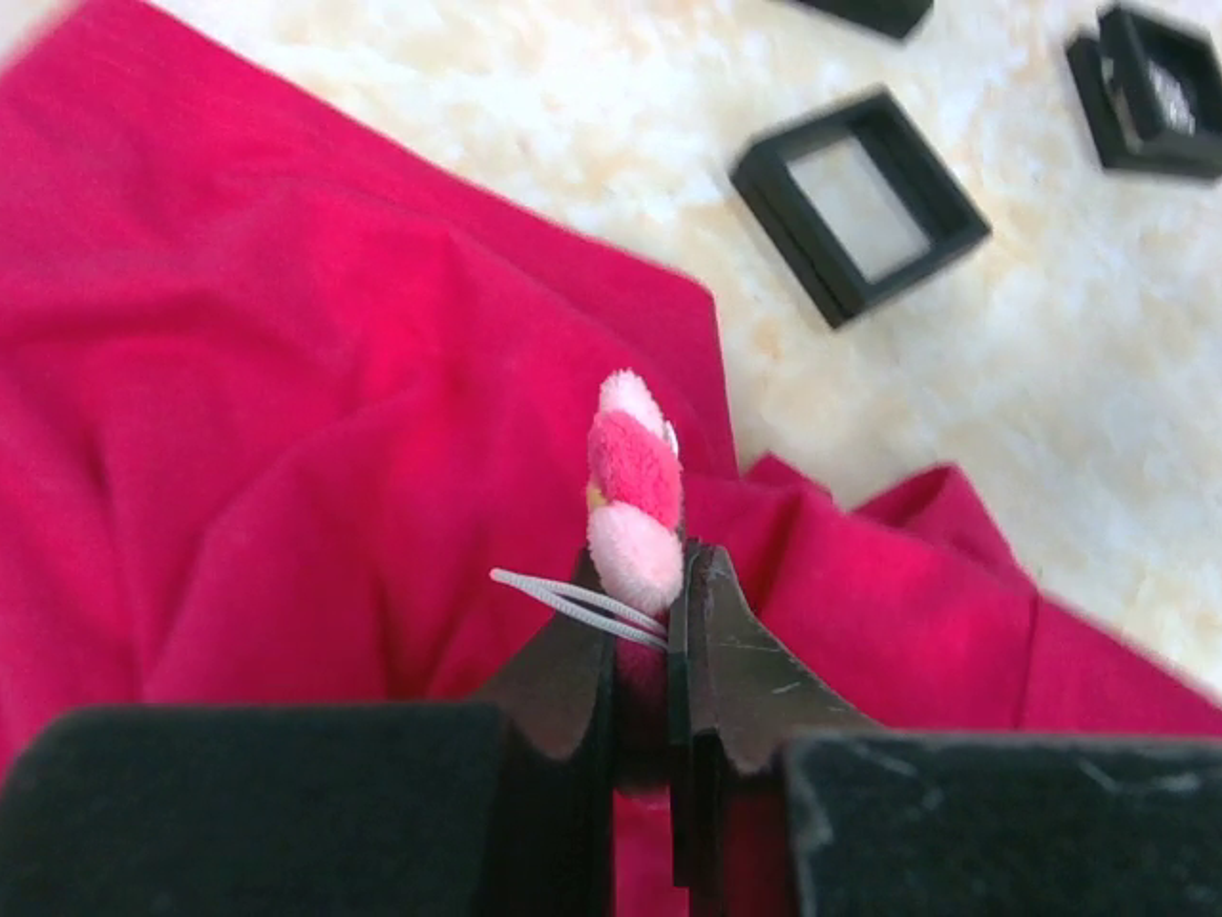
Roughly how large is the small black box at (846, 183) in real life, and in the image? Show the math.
Actual size ≈ 7.1 cm
Edge pixels: (804, 120), (914, 283)
Apparent size = √((914 - 804)² + (283 - 120)²) = 197 px
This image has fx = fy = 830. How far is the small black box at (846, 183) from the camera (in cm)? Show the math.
Depth = focal length · actual size / apparent size = 830 · 7.1 / 197 = 29.9 cm
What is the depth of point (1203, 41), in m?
0.376
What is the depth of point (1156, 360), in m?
0.334
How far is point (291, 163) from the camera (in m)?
0.228
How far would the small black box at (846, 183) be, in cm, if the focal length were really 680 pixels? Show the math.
Depth = focal length · actual size / apparent size = 680 · 7.1 / 197 = 24.5 cm
